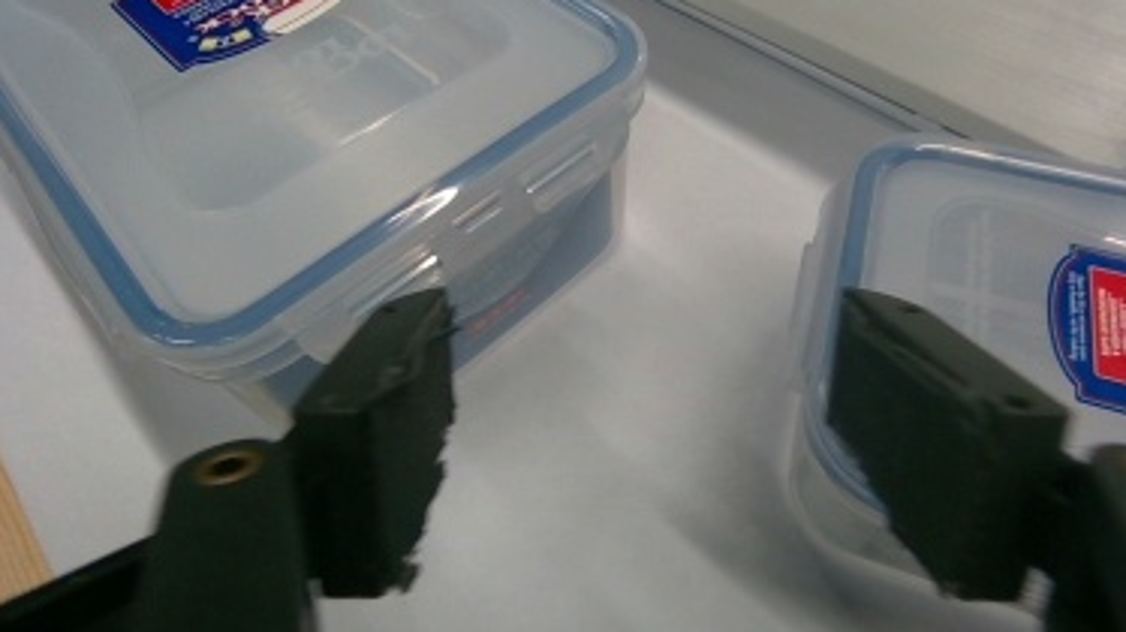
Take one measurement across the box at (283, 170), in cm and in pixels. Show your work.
Physical size ≈ 13.9 cm
Endpoints: (16, 170), (615, 170)
Size in pixels = 615 - 16 = 599 px
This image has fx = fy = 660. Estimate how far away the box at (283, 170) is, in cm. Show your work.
Depth = focal length * physical size / size in pixels = 660 * 13.9 / 599 = 15.3 cm
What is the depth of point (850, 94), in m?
0.23
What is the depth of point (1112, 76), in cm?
21.3
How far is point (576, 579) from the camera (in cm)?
15.1
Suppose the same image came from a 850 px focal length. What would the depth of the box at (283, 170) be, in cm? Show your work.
Depth = focal length * physical size / size in pixels = 850 * 13.9 / 599 = 19.7 cm
